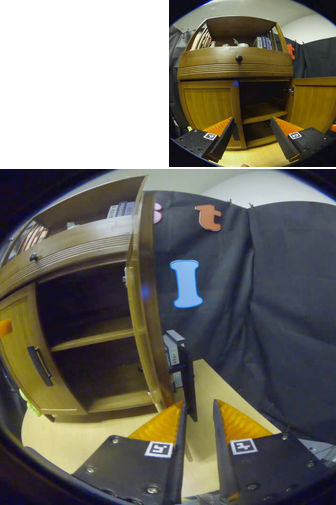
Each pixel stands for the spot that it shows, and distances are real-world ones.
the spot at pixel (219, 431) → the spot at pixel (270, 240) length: 103.4 cm
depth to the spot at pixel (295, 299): 51.9 cm
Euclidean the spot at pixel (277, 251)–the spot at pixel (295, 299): 34.8 cm
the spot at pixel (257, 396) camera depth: 80.6 cm
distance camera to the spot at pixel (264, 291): 70.8 cm
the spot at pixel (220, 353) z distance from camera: 87.2 cm
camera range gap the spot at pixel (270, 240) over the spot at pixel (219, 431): 47.2 cm
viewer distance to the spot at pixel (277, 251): 53.6 cm
